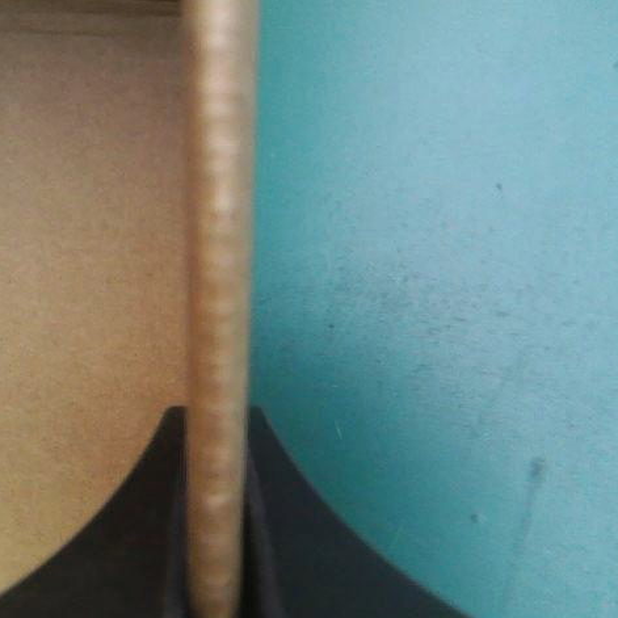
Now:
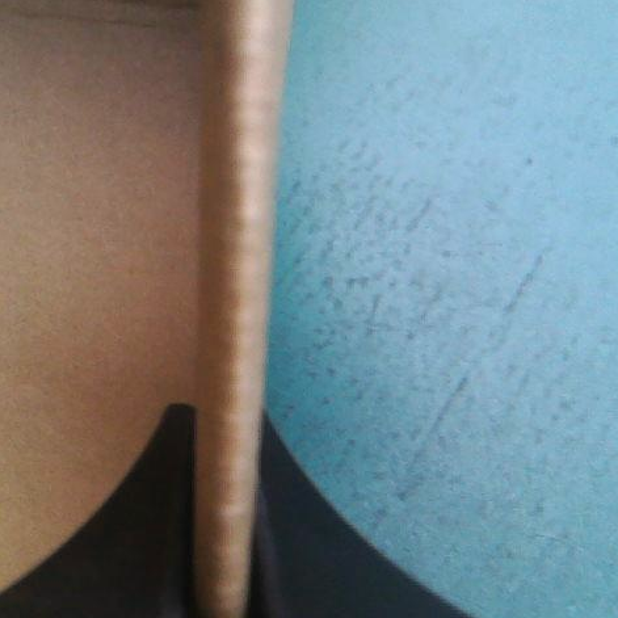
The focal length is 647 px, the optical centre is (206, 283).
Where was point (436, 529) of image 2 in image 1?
hidden
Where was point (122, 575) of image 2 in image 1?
on the gripper
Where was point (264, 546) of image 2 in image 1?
on the gripper
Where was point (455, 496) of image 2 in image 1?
hidden
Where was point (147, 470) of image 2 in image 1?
on the gripper
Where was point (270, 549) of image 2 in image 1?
on the gripper
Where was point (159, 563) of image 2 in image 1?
on the gripper
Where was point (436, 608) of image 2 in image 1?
on the gripper
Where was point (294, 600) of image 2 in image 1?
on the gripper
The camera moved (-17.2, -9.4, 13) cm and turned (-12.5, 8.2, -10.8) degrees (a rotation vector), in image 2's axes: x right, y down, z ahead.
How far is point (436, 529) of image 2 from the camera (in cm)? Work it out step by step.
Match in image 1: hidden, so can't triangulate
Depth: about 25.1 cm
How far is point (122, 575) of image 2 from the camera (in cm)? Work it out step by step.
Match in image 1: it moves with the camera, so can't triangulate
Depth: about 6.8 cm
